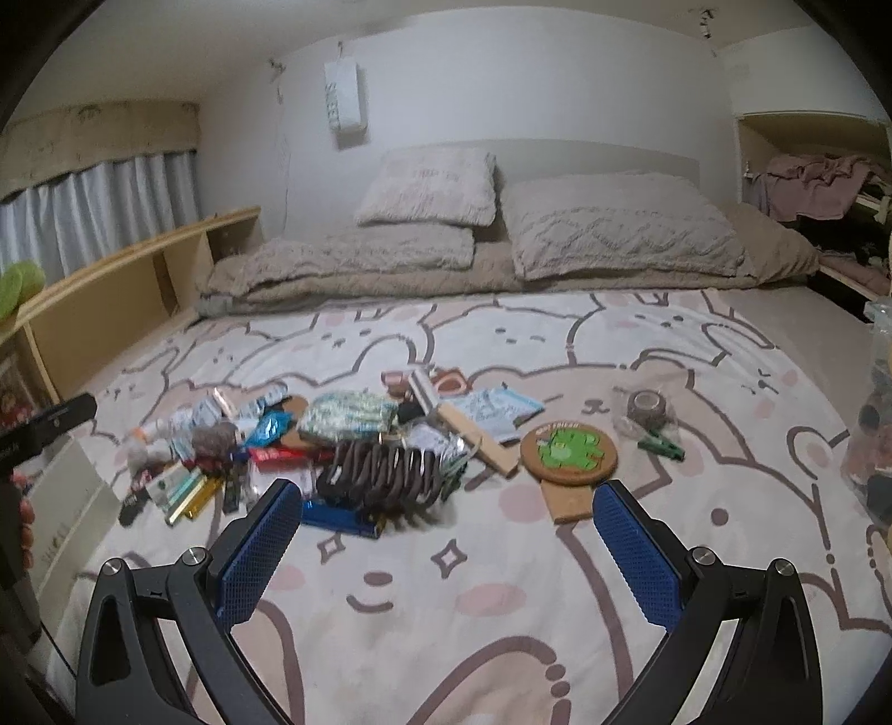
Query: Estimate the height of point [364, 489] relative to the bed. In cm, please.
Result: 3.6 centimeters
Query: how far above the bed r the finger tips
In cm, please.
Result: 13.7 centimeters
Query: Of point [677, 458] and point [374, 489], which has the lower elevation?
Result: point [677, 458]
